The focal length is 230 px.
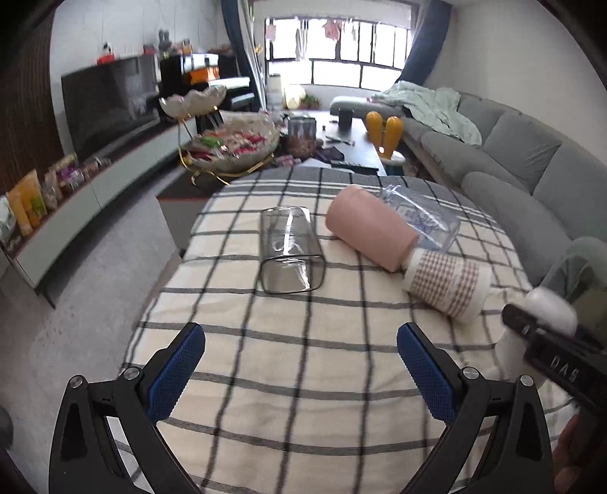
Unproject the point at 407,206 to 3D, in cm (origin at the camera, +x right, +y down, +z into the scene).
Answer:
(14.6, -7.1, 29.0)

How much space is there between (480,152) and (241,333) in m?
1.801

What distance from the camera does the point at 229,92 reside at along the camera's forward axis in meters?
2.084

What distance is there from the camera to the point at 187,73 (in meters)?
1.552

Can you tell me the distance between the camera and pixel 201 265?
28.3 centimetres

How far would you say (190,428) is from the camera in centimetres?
14.5

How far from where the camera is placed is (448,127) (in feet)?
4.723

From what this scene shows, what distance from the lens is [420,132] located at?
1.480m

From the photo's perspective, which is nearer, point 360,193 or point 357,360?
point 357,360

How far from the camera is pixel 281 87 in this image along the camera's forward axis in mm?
3576

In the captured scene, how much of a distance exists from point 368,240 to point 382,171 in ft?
1.785

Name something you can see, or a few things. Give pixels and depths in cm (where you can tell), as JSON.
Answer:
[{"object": "TV", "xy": [110, 103]}, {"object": "snack bowl", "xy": [235, 148], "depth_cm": 59.2}, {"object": "checked cloth", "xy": [303, 342], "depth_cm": 21.4}, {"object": "grey sofa", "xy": [523, 152]}, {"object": "window", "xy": [337, 57]}]

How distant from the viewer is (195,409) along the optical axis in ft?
0.519

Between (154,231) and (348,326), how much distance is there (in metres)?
1.287

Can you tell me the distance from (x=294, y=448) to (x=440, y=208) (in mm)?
328

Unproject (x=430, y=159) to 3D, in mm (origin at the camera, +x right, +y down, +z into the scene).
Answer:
(900, -690, 1338)

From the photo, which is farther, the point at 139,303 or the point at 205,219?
the point at 139,303

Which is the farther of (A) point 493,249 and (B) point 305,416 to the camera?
(A) point 493,249
